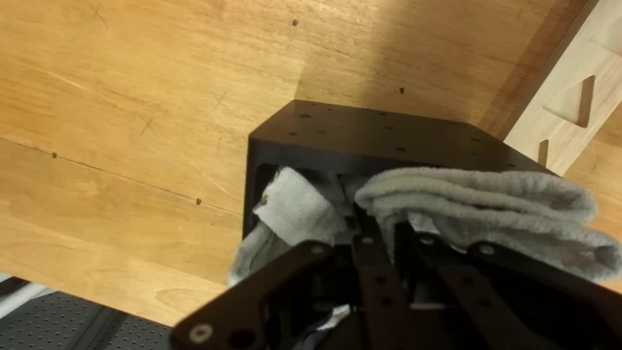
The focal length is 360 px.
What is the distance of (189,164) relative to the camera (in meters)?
0.307

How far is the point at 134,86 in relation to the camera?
0.949 feet

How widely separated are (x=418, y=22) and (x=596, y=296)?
0.209m

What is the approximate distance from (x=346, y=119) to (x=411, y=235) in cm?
10.6

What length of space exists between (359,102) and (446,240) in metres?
0.161

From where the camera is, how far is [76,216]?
337mm

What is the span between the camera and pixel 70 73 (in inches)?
11.47

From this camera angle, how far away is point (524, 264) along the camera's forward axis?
11.2cm

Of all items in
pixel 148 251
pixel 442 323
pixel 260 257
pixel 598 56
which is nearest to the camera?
pixel 442 323

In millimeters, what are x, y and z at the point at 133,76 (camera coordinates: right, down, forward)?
(-144, -81, 286)

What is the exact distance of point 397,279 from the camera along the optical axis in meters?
0.098

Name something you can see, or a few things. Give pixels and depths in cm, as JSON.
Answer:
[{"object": "cloth", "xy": [481, 199], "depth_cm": 12.8}]

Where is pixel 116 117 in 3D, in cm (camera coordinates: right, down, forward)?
(-16.4, -5.0, 30.0)

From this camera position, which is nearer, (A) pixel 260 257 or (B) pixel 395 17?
(A) pixel 260 257

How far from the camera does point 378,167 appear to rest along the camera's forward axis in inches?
5.88

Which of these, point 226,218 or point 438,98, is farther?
point 226,218

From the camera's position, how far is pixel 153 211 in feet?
1.072

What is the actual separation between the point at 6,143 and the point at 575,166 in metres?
0.477
